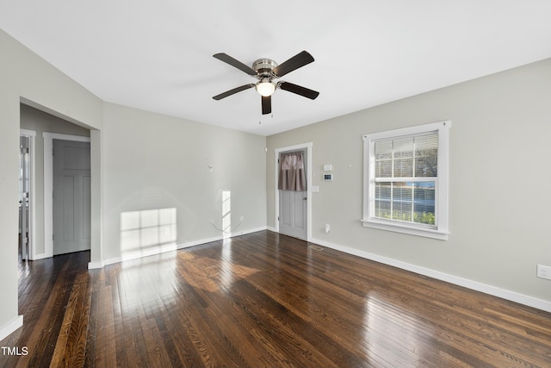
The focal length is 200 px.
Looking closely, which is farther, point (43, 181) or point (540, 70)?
point (43, 181)

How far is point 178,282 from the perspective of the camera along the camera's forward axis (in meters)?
2.64

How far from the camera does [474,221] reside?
247 centimetres

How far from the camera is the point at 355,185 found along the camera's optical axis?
3615mm

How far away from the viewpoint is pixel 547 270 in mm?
2066

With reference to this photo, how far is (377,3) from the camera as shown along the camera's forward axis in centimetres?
144

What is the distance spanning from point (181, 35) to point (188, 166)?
2.67 metres

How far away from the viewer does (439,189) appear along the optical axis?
2686 mm

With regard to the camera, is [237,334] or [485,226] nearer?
[237,334]

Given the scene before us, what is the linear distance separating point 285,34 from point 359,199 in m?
2.76

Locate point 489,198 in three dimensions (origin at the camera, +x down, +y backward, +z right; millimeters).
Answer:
(170, -2381, 2491)

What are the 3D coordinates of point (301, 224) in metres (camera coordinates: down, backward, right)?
(0.91, -4.59, 0.59)

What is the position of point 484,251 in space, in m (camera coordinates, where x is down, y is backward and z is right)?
(0.79, -2.41, 2.46)

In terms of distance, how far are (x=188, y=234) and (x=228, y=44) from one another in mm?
3438

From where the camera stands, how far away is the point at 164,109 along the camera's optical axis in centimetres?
346

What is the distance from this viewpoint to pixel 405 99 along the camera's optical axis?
300cm

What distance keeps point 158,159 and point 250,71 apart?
269 centimetres

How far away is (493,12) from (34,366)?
416 centimetres

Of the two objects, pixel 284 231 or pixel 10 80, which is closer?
pixel 10 80

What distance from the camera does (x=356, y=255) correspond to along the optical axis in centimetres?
357

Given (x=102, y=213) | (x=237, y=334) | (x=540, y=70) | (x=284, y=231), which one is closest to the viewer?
(x=237, y=334)

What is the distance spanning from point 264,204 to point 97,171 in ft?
11.3

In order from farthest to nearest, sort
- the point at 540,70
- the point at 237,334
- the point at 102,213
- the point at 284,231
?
the point at 284,231 → the point at 102,213 → the point at 540,70 → the point at 237,334
